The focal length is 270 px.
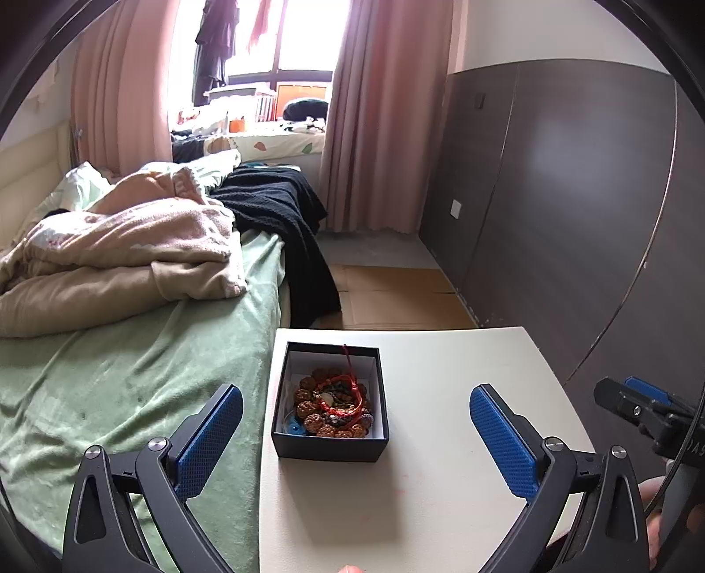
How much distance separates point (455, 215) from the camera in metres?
1.299

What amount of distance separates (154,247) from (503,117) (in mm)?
1277

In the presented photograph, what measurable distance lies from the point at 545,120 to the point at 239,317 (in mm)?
1090

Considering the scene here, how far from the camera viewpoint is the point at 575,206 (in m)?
0.569

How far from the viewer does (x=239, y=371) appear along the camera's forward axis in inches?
12.59

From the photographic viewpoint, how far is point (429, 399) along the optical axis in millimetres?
320

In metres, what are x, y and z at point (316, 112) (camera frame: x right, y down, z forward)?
(-0.238, -1.214, 1.374)

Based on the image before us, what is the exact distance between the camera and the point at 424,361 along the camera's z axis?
0.370m

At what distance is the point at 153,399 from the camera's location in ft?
0.827

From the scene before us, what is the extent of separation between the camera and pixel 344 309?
1.140m

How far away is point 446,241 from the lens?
1421 mm

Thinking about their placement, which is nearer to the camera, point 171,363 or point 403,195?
point 171,363

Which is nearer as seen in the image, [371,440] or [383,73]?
[371,440]

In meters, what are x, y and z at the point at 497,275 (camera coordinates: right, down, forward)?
(0.583, -0.126, 0.992)

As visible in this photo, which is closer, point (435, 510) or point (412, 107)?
point (435, 510)

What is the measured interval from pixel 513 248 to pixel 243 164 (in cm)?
144.9

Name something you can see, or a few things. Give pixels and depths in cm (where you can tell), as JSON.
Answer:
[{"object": "green sheet", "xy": [110, 375]}, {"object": "black garment", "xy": [282, 211], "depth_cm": 69.2}, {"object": "beige blanket", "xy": [118, 251]}, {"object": "floor", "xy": [396, 295], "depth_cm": 125.4}, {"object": "small black box", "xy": [329, 447], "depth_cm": 21.9}, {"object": "white table", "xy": [440, 485], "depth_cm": 23.0}]

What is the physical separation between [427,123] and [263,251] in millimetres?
1318
